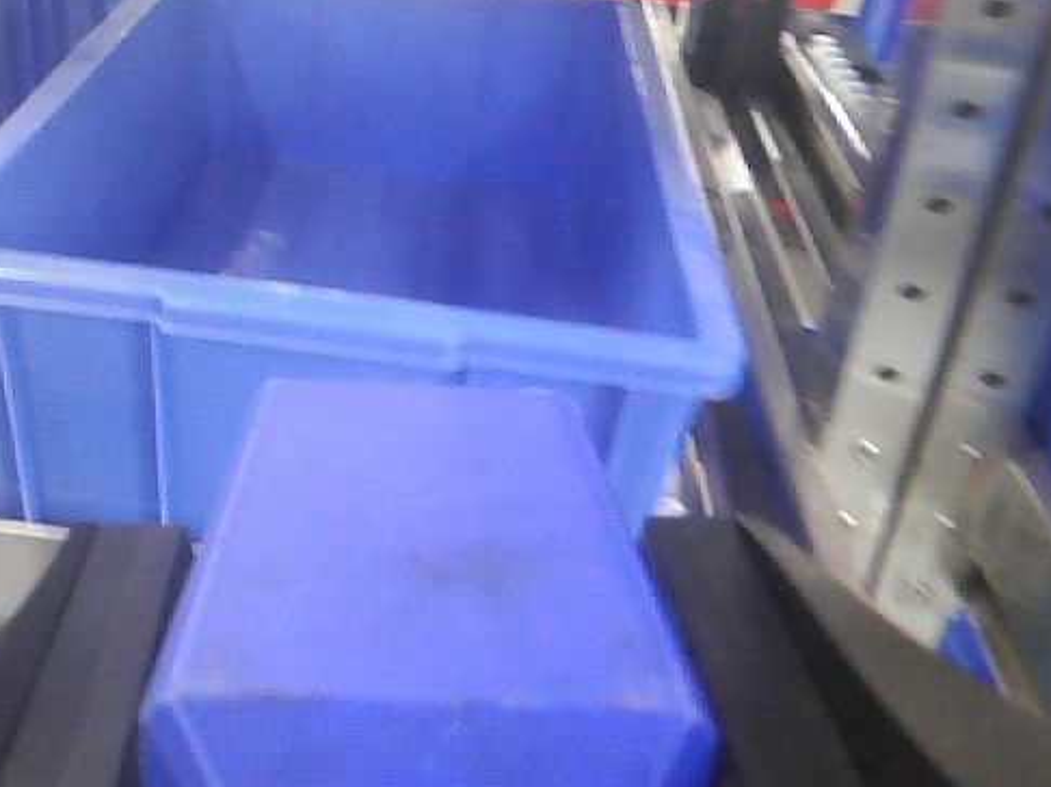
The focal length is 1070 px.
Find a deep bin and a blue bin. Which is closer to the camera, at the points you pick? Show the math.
Deep bin: pixel (351, 169), depth ≈ 89.6 cm
Blue bin: pixel (422, 656), depth ≈ 7.8 cm
Comparison: 7.8 < 89.6
Answer: blue bin
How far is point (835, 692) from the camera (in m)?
0.08
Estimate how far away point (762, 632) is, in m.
0.09
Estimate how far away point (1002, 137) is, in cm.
53.1
